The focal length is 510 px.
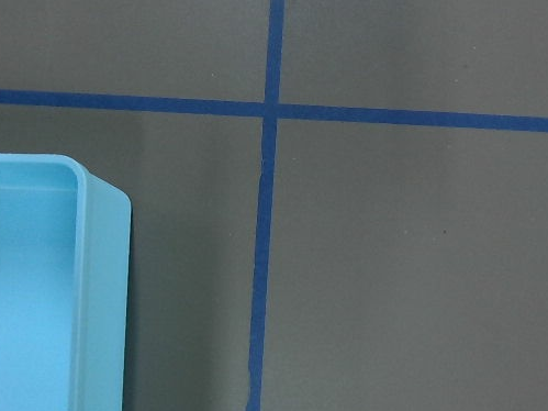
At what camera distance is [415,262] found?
363 mm

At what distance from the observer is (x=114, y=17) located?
377mm

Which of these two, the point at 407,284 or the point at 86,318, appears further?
the point at 407,284

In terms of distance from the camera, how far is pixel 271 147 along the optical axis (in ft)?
1.212

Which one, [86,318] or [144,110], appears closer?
[86,318]

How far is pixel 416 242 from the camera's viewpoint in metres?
0.364

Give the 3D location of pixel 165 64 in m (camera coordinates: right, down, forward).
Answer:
(-0.079, -0.102, 0.374)

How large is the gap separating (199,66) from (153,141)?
64 millimetres

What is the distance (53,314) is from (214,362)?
12.0cm

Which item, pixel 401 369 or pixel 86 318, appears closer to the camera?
pixel 86 318

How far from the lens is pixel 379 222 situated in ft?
1.198

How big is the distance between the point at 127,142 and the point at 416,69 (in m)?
0.216

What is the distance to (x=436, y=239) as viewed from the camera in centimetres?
36.4

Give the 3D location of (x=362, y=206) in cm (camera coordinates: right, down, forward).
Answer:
(6.4, 0.0, 36.6)

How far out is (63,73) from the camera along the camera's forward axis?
0.375 meters

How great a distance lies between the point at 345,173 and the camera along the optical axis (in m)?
0.367

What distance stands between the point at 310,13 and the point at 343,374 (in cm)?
26.2

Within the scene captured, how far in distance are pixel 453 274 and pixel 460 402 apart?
0.093 m

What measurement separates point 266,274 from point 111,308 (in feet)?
0.355

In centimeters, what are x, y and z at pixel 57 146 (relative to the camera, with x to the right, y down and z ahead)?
(-15.7, -4.2, 37.3)

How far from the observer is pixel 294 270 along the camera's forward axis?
0.364 metres
